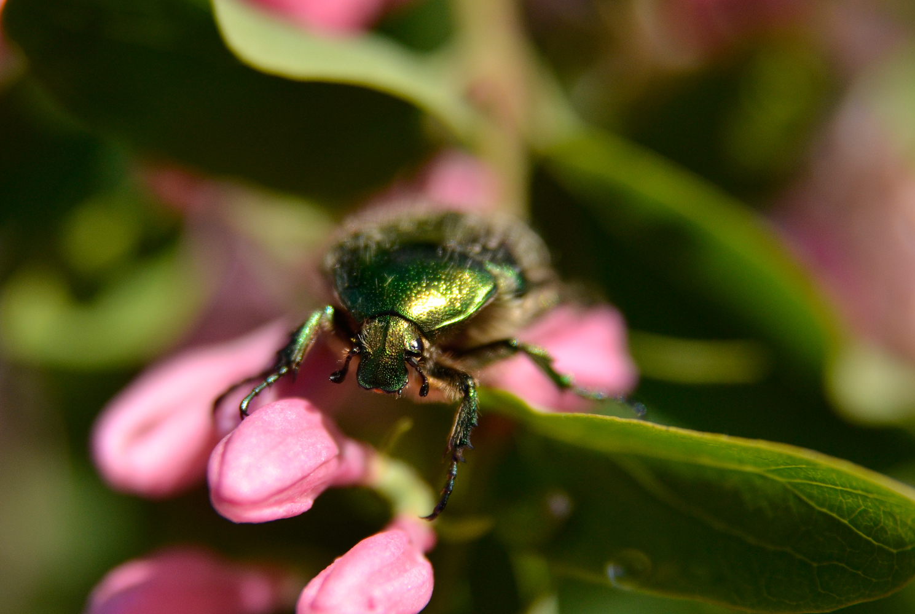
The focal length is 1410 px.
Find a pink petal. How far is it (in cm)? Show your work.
Pixel: (175, 415)
Opposite edges: (105, 479), (281, 323)
Size in the image = √((281 − 105)² + (479 − 323)²) = 235 px
Physical size ≈ 1.0 cm
Depth = focal length × physical size / size in the image = 1410 × 1.0 / 235 = 6.0 cm
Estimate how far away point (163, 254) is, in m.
0.086
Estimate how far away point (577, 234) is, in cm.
8.2
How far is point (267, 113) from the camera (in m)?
0.071
